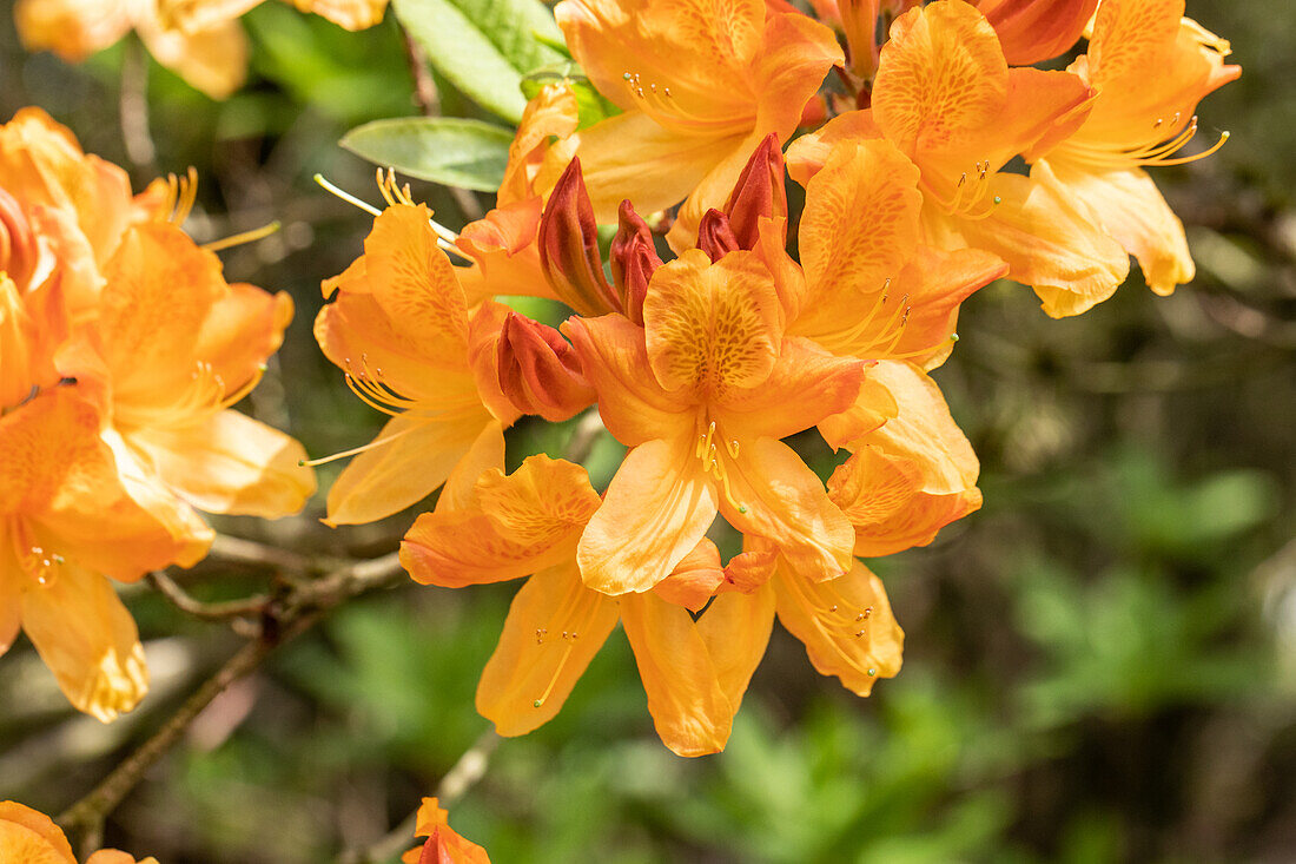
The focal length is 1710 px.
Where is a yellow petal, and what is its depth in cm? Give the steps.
Location: (230, 465)
Edge pixels: (127, 440), (313, 486)
Apparent size = √((313 - 127)² + (486 - 440)²) = 192 px
Actual size ≈ 3.7 cm
Distance = focal length · actual size / apparent size = 1710 · 3.7 / 192 = 33.0 cm
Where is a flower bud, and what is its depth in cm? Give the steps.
Location: (574, 248)
Edge pixels: (568, 164), (587, 317)
Apparent size = √((587 - 568)² + (317 - 164)²) = 154 px
Actual size ≈ 2.4 cm
Distance = focal length · actual size / apparent size = 1710 · 2.4 / 154 = 26.6 cm
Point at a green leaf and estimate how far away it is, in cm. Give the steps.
Location: (436, 150)
Edge pixels: (342, 137), (507, 158)
Apparent size = √((507 - 342)² + (158 - 137)²) = 166 px
Actual size ≈ 3.2 cm
Distance = focal length · actual size / apparent size = 1710 · 3.2 / 166 = 33.0 cm
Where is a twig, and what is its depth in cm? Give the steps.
Location: (233, 670)
Edge pixels: (65, 828), (394, 553)
Apparent size = √((394 - 65)² + (828 - 553)²) = 429 px
Actual size ≈ 8.0 cm
Distance = focal length · actual size / apparent size = 1710 · 8.0 / 429 = 31.9 cm
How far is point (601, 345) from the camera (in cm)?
25.7
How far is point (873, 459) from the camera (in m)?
0.26
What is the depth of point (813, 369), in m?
0.26
